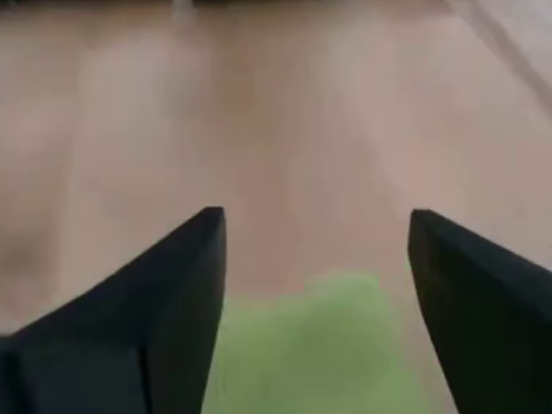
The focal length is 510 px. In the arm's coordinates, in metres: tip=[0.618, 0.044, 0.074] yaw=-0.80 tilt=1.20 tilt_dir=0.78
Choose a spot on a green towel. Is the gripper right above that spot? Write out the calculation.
Green towel: at (312, 370)
Where the gripper would land: (317, 392)
Error right in the picture: about -0.001 m
Error up in the picture: about 0.006 m
Picture right, in the arm's axes = (cos(yaw), sin(yaw)) = (cos(-0.80), sin(-0.80)) = (0.697, -0.717)
Picture up, in the arm's axes = (-sin(yaw), cos(yaw)) = (0.717, 0.697)
Move = error right * picture right + error up * picture up = -0.001 * (0.697, -0.717) + 0.006 * (0.717, 0.697) = (0.004, 0.005) m
Goal = tip + move = (0.618, 0.044) + (0.004, 0.005) = (0.622, 0.049) m
Length of the move = sqrt(0.004^2 + 0.005^2) = 0.006 m
Lined up (within 0.02 m)? 0.006 < 0.02, so yes
